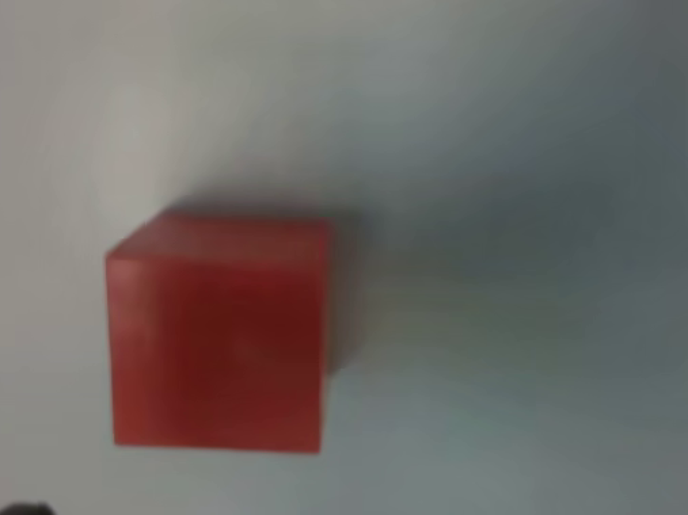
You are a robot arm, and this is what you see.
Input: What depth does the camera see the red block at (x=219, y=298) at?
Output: 142 mm
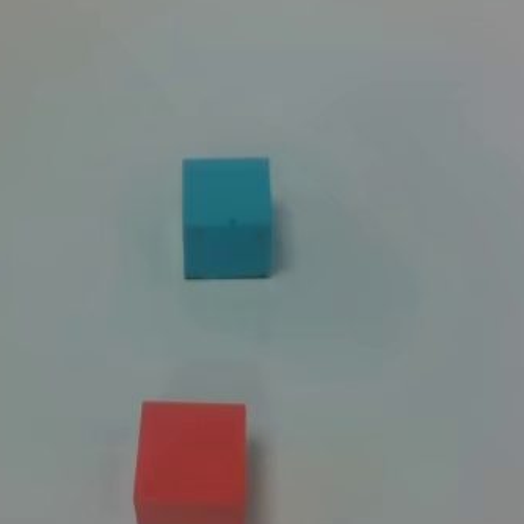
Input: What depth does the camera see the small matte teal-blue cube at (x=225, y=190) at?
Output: 403 mm
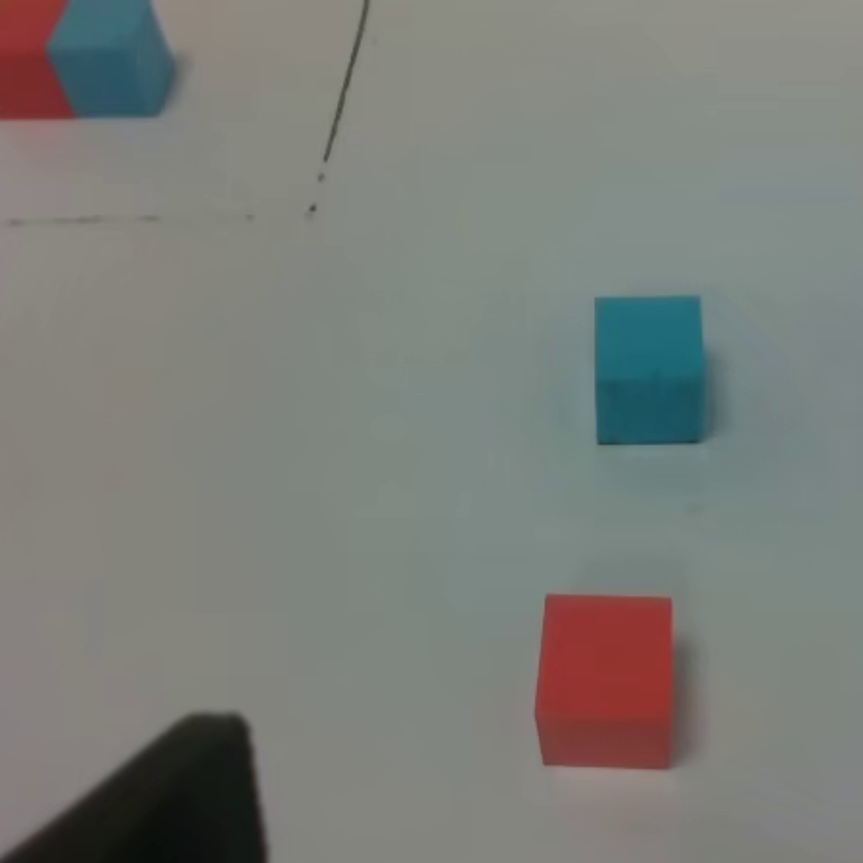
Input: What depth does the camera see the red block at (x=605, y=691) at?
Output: 323 mm
